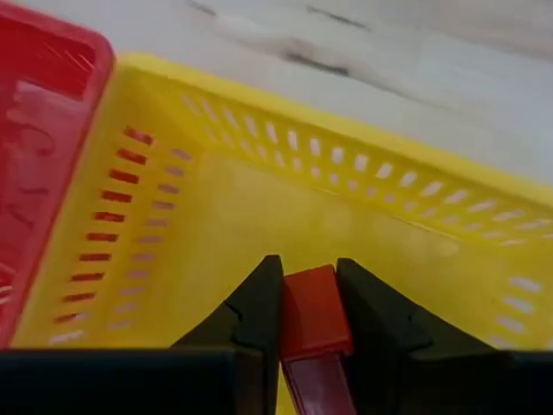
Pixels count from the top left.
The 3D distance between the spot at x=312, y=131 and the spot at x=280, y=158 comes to 34 mm.
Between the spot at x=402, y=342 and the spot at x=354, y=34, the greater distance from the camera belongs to the spot at x=354, y=34.
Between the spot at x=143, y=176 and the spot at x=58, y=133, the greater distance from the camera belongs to the spot at x=58, y=133.
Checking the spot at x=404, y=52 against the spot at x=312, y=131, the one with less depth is the spot at x=312, y=131.
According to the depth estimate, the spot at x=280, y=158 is 133 mm from the camera.
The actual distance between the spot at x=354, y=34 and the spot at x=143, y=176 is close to 102 mm.
